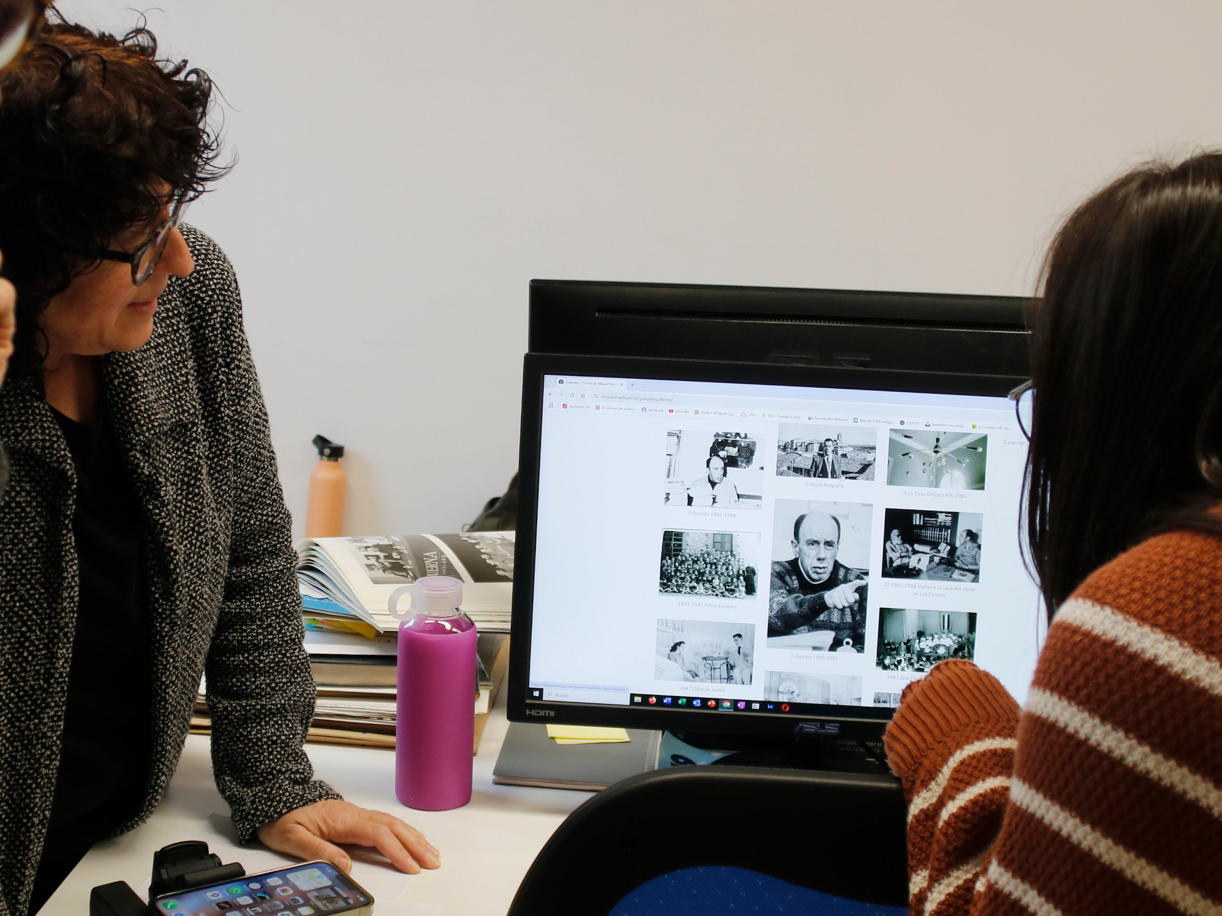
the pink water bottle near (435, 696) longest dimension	21 centimeters.
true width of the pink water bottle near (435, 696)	8 centimeters.
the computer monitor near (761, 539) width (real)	46 centimeters.
